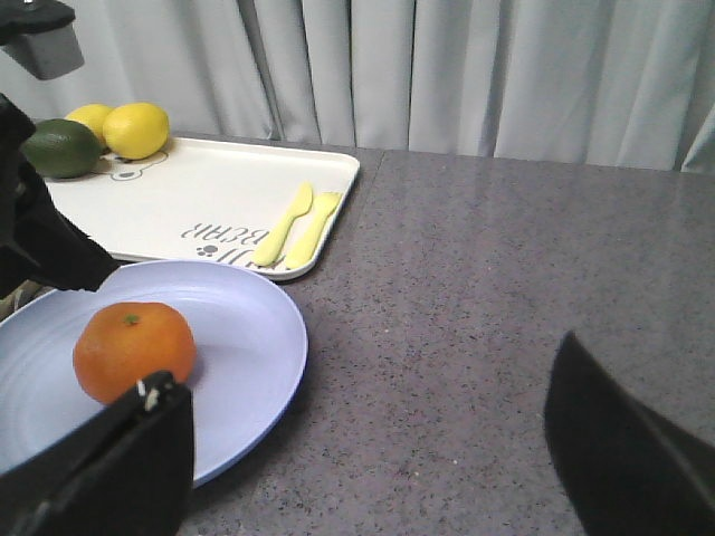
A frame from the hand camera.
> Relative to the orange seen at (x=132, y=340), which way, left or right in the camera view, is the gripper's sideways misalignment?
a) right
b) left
a
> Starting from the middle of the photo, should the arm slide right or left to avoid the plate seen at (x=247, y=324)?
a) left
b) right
b
